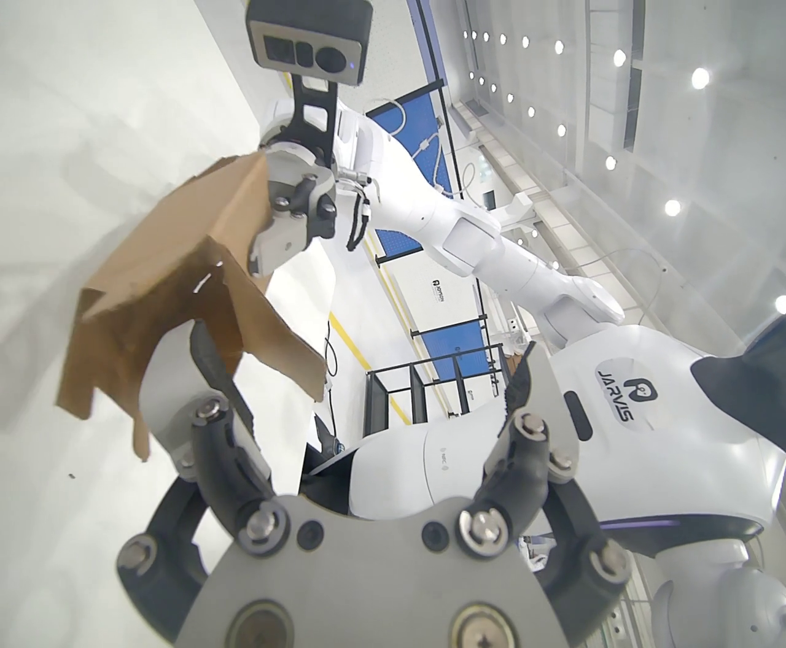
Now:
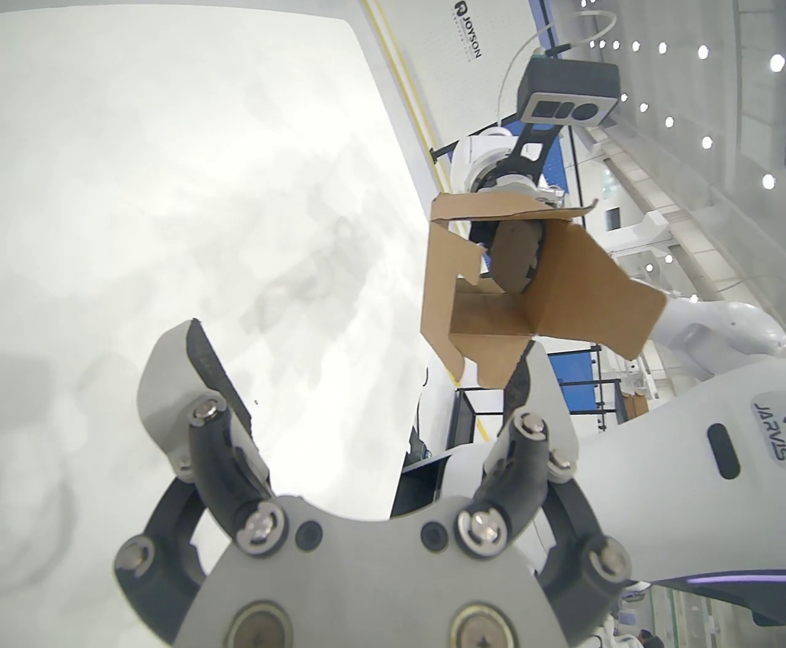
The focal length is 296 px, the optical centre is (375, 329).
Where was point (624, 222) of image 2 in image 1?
[498, 203]
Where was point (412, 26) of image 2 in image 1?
out of view
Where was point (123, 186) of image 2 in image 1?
out of view
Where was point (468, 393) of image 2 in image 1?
[378, 374]
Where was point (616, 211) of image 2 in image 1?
[491, 193]
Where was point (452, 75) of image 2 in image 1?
hidden
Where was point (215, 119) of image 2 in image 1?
out of view
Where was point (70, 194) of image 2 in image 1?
out of view
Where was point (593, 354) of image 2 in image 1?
[481, 322]
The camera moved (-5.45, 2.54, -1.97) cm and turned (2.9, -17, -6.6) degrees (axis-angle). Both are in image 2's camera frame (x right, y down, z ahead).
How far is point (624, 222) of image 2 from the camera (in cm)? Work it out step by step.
In image 1: (498, 203)
Lens distortion: too large to triangulate
Depth by eye: about 458.9 cm
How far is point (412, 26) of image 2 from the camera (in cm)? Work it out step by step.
In image 1: out of view, so can't triangulate
Depth by eye: about 217.2 cm
